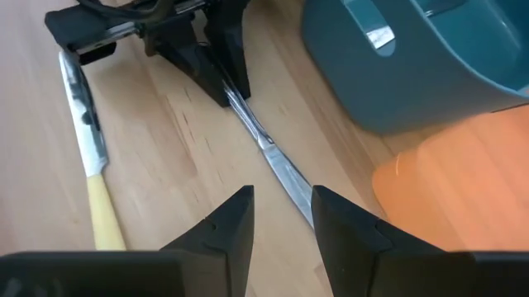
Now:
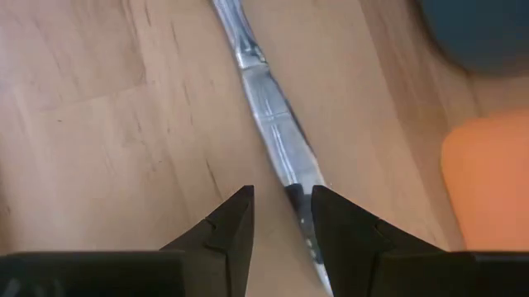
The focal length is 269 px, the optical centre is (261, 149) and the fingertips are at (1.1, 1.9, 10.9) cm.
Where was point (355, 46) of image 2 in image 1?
[311, 130]
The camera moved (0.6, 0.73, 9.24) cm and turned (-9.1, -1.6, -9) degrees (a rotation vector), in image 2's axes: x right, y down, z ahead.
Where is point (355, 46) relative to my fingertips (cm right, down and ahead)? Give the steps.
Same point in image 1: (311, 130)
Lens distortion: small
Without the rotation = (311, 130) rotated by (9.1, 1.6, 9) degrees = (326, 95)
Shift in y = 95 − 46 = 49 px
Pixels from centre = 95 − 149 = -54 px
Depth = (focal length × move down − pixels from centre × move ahead) / shift = (269 × 0.73 − (-54) × 9.24) / 49 = (196.37 − (-498.96)) / 49 = 695.33 / 49 = 14.2 cm
Right of the camera = (x − centre x) × depth / focal length = (355 − 261) × 14.2 / 269 = 5.0 cm
Down from the camera = (y − centre y) × depth / focal length = (46 − 149) × 14.2 / 269 = -5.4 cm
Offset = (right, down, depth) − fingertips = (5.0, -5.4, 14.2) − (1.1, 1.9, 10.9) = (3.9, -7.3, 3.3) cm
Would closing now pinch that exact spot? no
